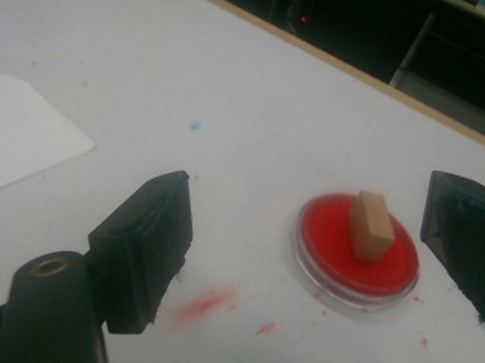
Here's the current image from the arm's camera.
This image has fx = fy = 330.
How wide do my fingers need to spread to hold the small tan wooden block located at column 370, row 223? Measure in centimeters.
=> 2 centimeters
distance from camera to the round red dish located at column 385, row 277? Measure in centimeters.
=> 18 centimeters
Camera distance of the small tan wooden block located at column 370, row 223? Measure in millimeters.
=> 179 millimeters
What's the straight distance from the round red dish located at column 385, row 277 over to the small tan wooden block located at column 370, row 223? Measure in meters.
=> 0.03 meters
